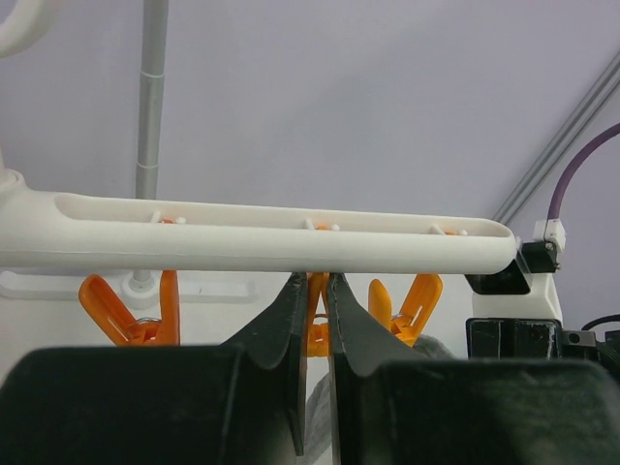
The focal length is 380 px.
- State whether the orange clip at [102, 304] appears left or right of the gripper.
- Going by the photo, left.
